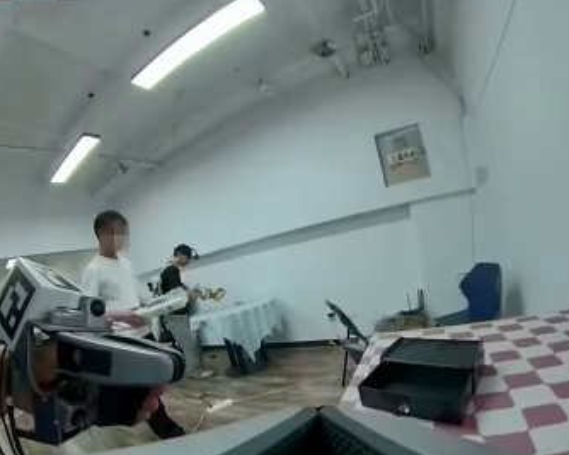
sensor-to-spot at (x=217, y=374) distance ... 8.8 feet
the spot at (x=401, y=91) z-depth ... 7.9 feet
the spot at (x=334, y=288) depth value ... 9.1 feet
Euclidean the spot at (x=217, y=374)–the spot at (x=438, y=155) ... 11.1 feet
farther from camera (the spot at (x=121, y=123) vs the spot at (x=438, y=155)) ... The spot at (x=121, y=123)
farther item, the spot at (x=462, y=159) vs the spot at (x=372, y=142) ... The spot at (x=372, y=142)
